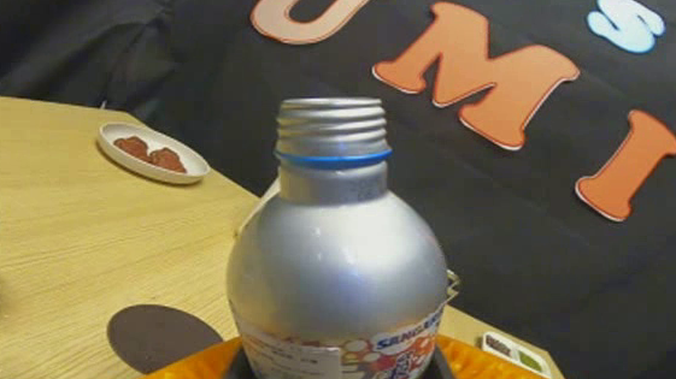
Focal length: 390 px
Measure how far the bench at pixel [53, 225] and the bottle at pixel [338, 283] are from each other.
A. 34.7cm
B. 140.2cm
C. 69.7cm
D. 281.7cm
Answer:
A. 34.7cm
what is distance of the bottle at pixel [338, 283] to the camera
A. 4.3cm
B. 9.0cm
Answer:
B. 9.0cm
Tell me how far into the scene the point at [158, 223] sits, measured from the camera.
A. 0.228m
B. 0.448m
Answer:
B. 0.448m
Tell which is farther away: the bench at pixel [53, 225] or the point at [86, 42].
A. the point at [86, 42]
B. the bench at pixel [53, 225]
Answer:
A. the point at [86, 42]
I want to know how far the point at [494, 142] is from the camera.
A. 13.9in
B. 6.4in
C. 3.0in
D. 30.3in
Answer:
D. 30.3in
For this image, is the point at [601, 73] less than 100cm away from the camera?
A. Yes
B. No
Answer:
A. Yes
